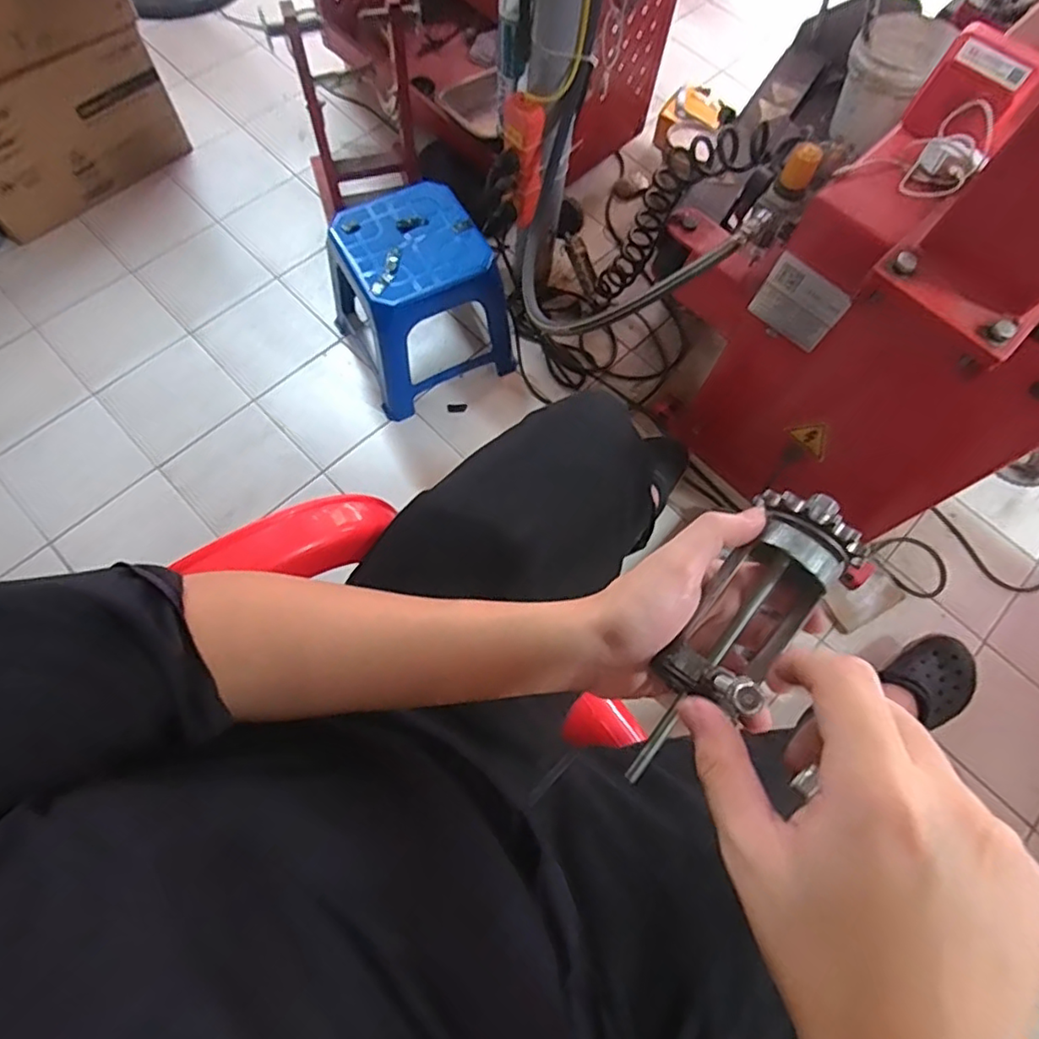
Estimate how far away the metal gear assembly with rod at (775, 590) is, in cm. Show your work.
Endpoints: (840, 509), (626, 770)
Real size ≈ 16.6 cm
Apparent size = √((840 - 626)² + (770 - 509)²) = 338 px
Focal length ≈ 600 px
Depth = focal length · real size / apparent size = 600 · 16.6 / 338 = 29.5 cm
